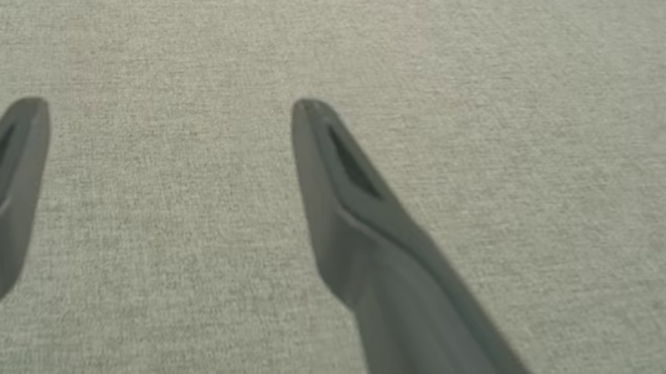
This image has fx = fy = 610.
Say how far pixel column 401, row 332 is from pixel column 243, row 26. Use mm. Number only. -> 215
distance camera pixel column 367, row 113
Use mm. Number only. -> 252
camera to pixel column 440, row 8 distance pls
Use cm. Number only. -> 32.5
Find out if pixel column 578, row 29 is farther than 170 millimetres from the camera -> yes
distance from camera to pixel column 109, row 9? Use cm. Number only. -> 25.6
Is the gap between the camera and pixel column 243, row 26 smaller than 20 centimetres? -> no
